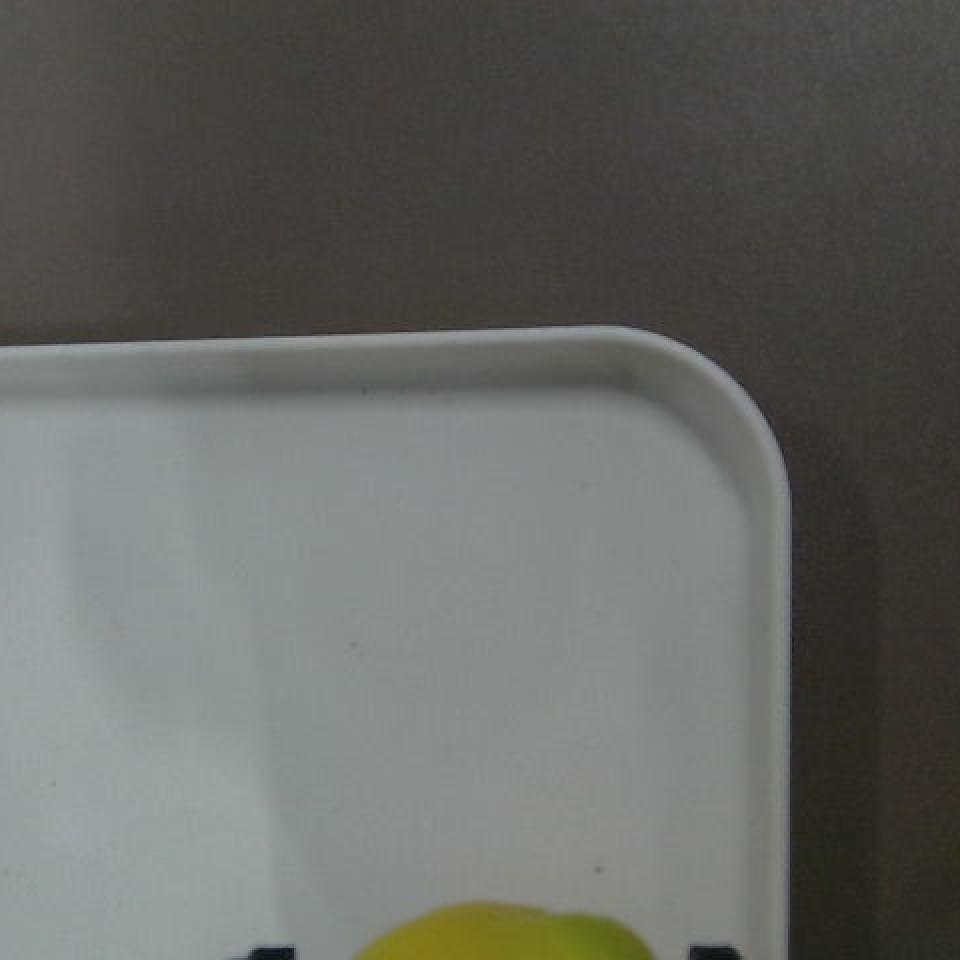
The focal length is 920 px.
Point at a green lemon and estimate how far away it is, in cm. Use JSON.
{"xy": [469, 931], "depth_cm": 17.0}
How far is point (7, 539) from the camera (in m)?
0.22
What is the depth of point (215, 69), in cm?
21.2
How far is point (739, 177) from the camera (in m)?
0.18
